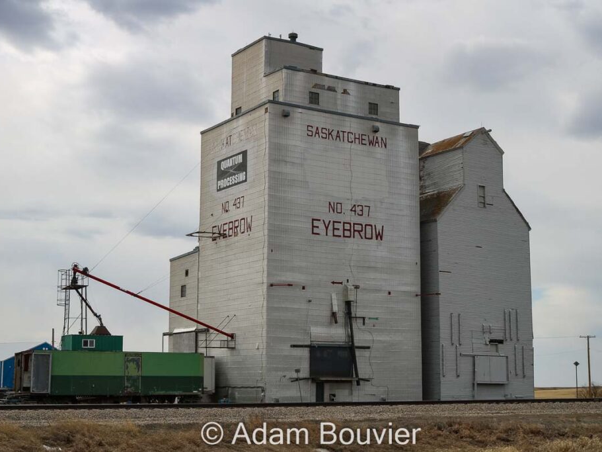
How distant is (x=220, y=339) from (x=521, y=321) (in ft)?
61.7

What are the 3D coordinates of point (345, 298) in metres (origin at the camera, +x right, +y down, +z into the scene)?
(2.42, 3.97, 48.41)

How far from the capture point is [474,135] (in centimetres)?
5439

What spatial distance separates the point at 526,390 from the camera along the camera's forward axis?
178 ft

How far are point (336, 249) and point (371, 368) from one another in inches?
271

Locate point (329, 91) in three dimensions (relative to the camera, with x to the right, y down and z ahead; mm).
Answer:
(1673, -7898, 52172)

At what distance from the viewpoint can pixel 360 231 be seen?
49529mm

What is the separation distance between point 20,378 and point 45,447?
21495mm

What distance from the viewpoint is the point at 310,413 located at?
30.8 m

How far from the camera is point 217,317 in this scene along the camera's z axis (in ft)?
166

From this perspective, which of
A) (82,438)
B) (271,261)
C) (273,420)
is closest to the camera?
(82,438)

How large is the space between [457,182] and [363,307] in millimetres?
10443

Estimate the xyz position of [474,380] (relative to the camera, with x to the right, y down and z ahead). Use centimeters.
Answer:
(1016, 904, 5174)

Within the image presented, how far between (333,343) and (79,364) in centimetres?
1356

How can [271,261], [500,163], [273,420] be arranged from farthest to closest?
1. [500,163]
2. [271,261]
3. [273,420]

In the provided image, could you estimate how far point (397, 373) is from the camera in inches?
1954

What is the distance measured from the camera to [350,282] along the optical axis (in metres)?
48.8

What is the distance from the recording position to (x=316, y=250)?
48056 millimetres

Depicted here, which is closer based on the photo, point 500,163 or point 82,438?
point 82,438

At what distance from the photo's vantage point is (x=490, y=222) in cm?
5428

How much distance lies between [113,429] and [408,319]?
2845 centimetres

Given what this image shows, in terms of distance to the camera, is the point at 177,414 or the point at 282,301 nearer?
the point at 177,414
